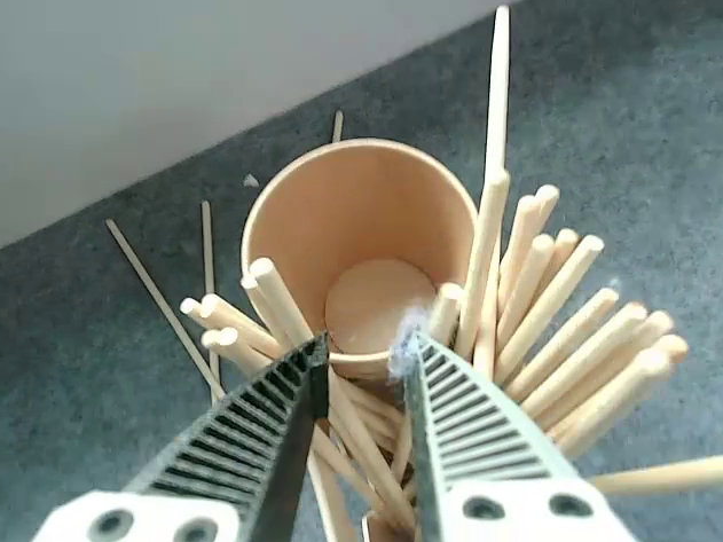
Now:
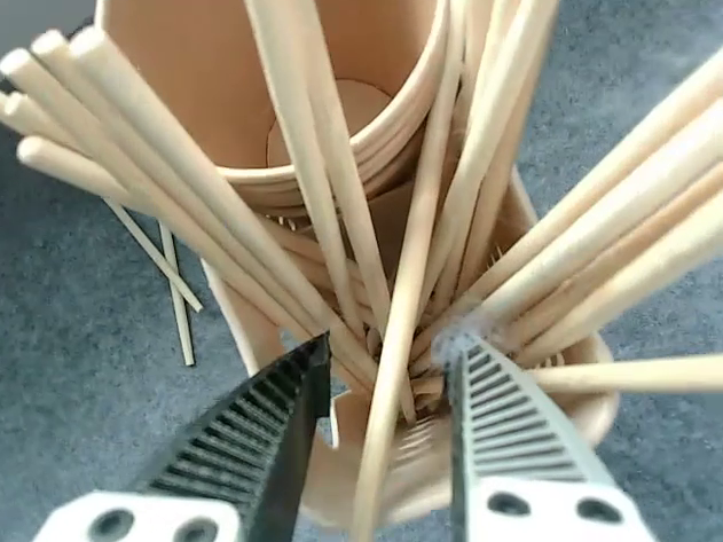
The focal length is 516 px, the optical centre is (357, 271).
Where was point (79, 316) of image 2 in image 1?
[124, 415]
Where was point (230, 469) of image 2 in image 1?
on the gripper
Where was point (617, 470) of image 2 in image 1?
out of view
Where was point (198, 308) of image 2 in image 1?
hidden
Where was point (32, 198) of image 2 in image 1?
[100, 305]
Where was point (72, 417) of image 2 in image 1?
hidden
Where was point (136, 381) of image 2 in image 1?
hidden
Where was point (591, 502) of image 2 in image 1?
on the gripper
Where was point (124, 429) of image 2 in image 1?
hidden
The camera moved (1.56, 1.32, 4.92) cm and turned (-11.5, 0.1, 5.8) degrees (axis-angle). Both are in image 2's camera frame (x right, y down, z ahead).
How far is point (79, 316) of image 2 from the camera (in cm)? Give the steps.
Match in image 1: (124, 415)
Lens distortion: small
With the camera's turn undone = (124, 415) rotated by (11.5, -0.1, -5.8) degrees = (142, 330)
Shift in x = 142 − 79 = 63 px
Pixels from centre = 142 − 357 = -215 px
Depth = (focal length × move right − pixels from centre × move ahead) / shift = (516 × 1.56 − (-215) × 4.92) / 63 = (804.96 − (-1057.8)) / 63 = 1862.76 / 63 = 29.6 cm
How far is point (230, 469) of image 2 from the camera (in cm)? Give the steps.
Match in image 1: it moves with the camera, so can't triangulate
Depth by eye ≈ 8.8 cm
